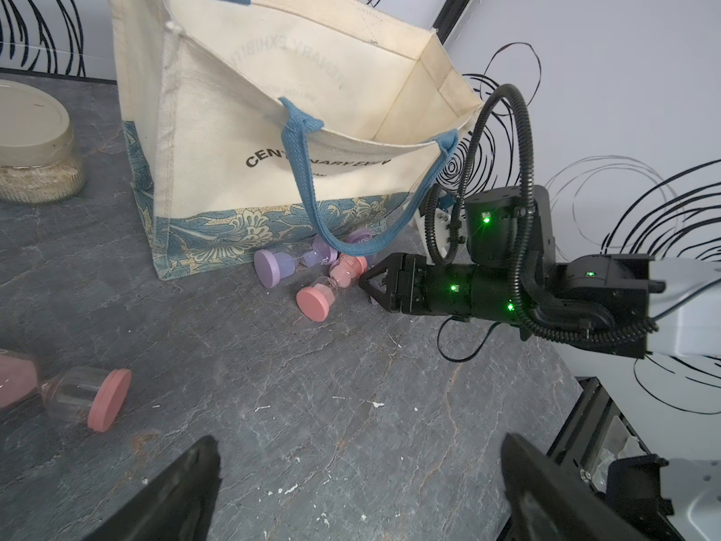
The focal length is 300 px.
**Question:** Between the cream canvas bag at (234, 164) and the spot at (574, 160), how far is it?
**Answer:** ~58.8 cm.

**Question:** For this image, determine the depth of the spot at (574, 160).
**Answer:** ~55.4 cm.

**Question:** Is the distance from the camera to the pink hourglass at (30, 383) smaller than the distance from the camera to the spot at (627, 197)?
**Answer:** Yes.

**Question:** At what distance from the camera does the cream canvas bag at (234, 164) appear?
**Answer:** ~26.5 cm.

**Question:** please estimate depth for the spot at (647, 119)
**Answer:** ~47.4 cm.

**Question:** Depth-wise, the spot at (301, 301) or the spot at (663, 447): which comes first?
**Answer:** The spot at (301, 301).

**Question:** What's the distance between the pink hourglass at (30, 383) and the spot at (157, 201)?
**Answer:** ~15.6 cm.

